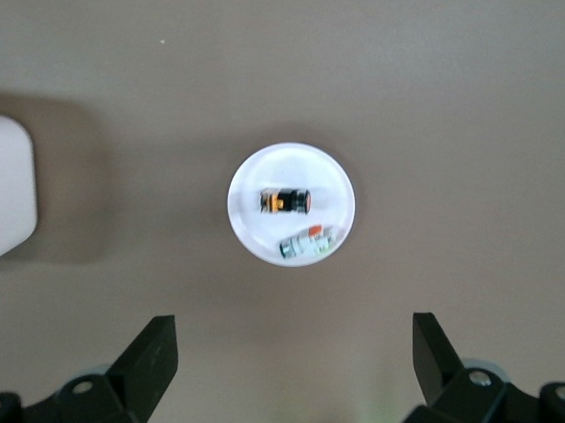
Query: Should the TCP slide left or right to align with the switch?
Result: left
Query: how much do we shift the wrist sideways to center the fingers on the pink plate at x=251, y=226
I need it in millimeters. A rough figure will do.
Result: 89 mm to the left
Query: Ignoring left-right and up-down, how far ahead of the fingers along the tool axis is the pink plate? I need it in millimeters. A rough figure will do.
Result: 435 mm
Query: From the tips of the fingers, how far forward along the approach axis is the switch? I need it in millimeters. A rough figure will do.
Result: 407 mm
